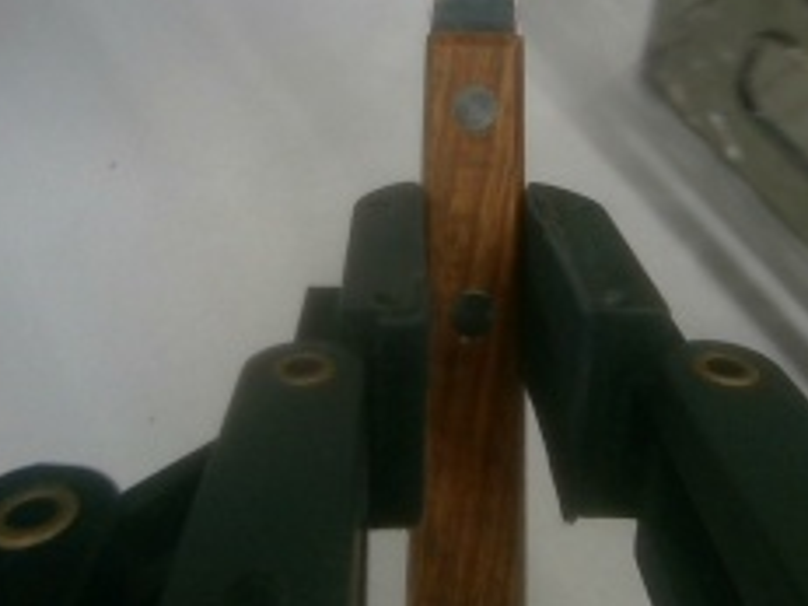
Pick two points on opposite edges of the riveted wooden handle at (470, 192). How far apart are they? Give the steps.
Real size: about 1.1 cm
Endpoints: (428, 192), (522, 192)
Apparent size = 522 - 428 = 94 px
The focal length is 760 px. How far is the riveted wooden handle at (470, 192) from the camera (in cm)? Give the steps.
Depth = focal length * real size / apparent size = 760 * 1.1 / 94 = 8.9 cm
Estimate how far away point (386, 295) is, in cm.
7.2
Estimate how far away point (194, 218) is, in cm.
22.5
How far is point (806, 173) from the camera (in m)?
0.174
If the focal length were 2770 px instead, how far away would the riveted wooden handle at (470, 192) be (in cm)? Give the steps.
Depth = focal length * real size / apparent size = 2770 * 1.1 / 94 = 32.4 cm
